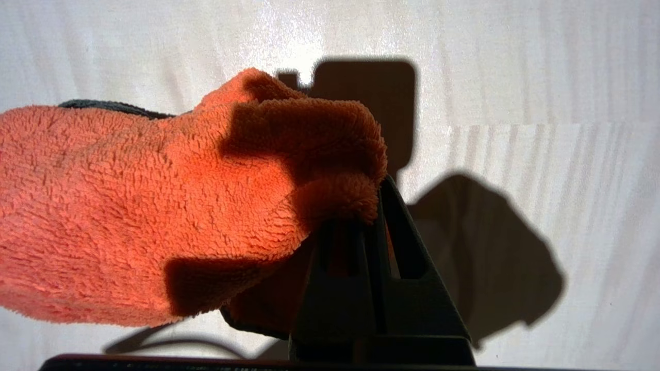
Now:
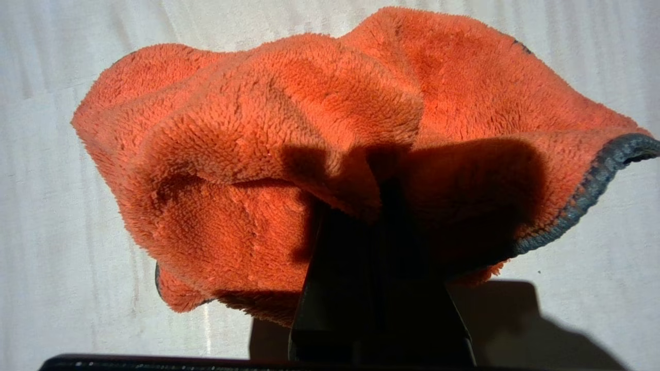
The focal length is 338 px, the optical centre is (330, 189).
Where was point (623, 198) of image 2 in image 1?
[565, 314]
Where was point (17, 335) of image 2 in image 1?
[49, 346]
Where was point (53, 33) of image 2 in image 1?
[96, 73]
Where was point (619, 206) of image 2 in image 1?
[560, 318]
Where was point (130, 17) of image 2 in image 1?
[186, 76]
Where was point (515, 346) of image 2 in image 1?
out of view
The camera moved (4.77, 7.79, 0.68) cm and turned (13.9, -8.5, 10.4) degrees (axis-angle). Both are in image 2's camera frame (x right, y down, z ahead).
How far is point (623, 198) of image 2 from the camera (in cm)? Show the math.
In image 1: (565, 314)
Lens distortion: small
Without the rotation = (565, 314) rotated by (-13.9, 8.5, -10.4) degrees = (721, 380)
Parallax in y = 380 − 198 = 182 px
Pixels from centre = 380 − 189 = 191 px
Depth = (focal length × move down − pixels from centre × move ahead) / parallax = (338 × 7.79 − 191 × 0.68) / 182 = (2633.02 − 129.88) / 182 = 2503.14 / 182 = 13.8 cm
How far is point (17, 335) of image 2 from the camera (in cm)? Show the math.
In image 1: (49, 346)
Lens distortion: small
Without the rotation = (49, 346) rotated by (-13.9, 8.5, -10.4) degrees = (127, 486)
Parallax in y = 486 − 335 = 151 px
Pixels from centre = 486 − 189 = 297 px
Depth = (focal length × move down − pixels from centre × move ahead) / parallax = (338 × 7.79 − 297 × 0.68) / 151 = (2633.02 − 201.96) / 151 = 2431.06 / 151 = 16.1 cm
